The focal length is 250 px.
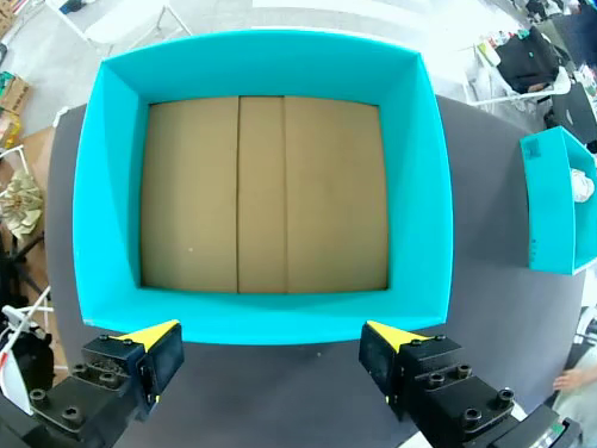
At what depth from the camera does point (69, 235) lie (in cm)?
29.5

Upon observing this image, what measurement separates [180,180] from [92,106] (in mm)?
162

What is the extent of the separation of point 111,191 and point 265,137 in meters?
0.213

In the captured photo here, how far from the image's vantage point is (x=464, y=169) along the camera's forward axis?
375mm

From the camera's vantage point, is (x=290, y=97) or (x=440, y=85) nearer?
(x=290, y=97)

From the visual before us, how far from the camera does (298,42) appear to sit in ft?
0.712

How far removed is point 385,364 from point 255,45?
291 mm

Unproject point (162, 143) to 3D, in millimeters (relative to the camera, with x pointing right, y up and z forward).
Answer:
(-193, 118, 313)

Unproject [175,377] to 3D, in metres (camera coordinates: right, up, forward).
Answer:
(-0.190, -0.245, 0.313)

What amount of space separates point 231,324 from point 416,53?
0.351 metres

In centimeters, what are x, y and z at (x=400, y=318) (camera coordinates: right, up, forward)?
(10.4, -9.3, 22.5)

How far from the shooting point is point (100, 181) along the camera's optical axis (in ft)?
0.706

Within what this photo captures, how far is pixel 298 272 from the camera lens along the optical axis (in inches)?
13.00

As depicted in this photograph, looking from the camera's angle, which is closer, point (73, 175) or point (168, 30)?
point (73, 175)

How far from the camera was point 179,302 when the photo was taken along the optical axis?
26.5 centimetres

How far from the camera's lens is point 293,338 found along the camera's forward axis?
19.5 centimetres

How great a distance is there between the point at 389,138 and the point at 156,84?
33.1 cm

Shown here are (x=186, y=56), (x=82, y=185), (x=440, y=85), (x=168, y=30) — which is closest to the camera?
(x=82, y=185)

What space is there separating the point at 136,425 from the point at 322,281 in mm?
468

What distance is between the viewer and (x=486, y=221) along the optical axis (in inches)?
14.94

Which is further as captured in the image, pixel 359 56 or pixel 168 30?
pixel 168 30

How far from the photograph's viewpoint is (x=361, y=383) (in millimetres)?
346

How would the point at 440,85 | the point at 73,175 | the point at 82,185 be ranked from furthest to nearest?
the point at 440,85 → the point at 73,175 → the point at 82,185
